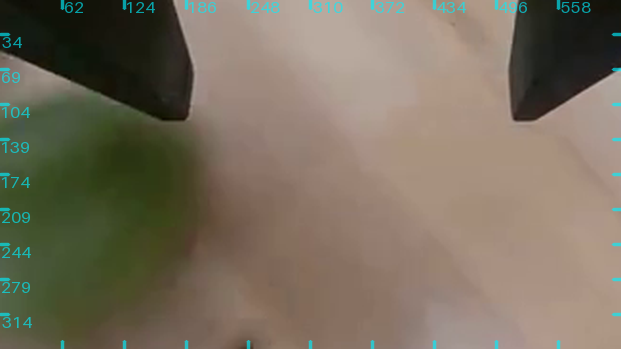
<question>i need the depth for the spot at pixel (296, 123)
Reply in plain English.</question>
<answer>The depth is 16.6 cm.</answer>
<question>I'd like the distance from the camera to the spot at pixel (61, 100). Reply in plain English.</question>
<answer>Close to 16.3 cm.</answer>
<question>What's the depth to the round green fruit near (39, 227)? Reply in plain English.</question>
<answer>Depth: 15.3 cm.</answer>
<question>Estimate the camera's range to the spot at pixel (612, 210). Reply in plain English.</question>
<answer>That's 16.2 cm.</answer>
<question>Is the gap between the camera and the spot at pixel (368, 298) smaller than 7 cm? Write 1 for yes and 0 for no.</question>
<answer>0</answer>
